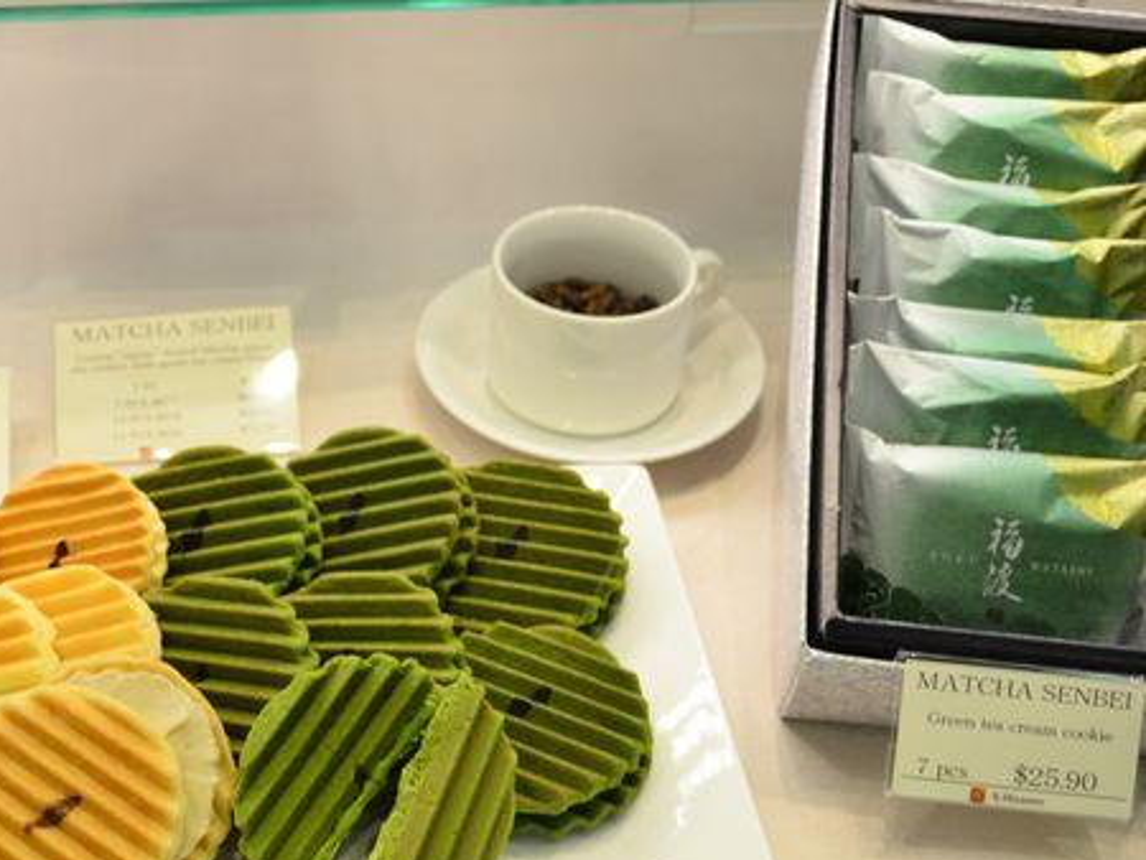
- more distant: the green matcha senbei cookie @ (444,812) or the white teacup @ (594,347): The white teacup.
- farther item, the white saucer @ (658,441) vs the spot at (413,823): The white saucer @ (658,441).
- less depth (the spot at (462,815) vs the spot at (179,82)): The spot at (462,815).
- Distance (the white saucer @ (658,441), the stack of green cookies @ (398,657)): 17.9 cm.
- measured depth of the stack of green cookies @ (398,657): 87.1 cm.
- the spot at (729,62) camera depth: 116.7 cm.
